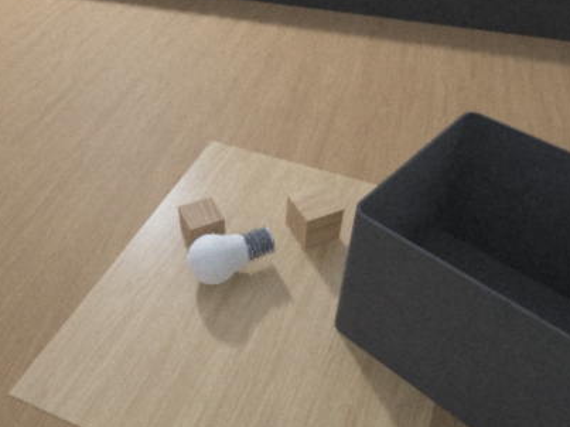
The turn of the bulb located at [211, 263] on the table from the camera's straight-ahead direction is 60°.
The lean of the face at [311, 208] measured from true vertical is 90°.
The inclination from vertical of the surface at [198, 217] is 90°.
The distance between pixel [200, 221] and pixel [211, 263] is 5.2 centimeters.
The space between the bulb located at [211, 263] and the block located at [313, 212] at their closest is 3.2 centimeters.
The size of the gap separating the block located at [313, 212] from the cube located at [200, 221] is 6.2 centimeters.
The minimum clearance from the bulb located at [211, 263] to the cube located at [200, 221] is 0.9 centimeters.
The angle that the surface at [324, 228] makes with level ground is 90°.
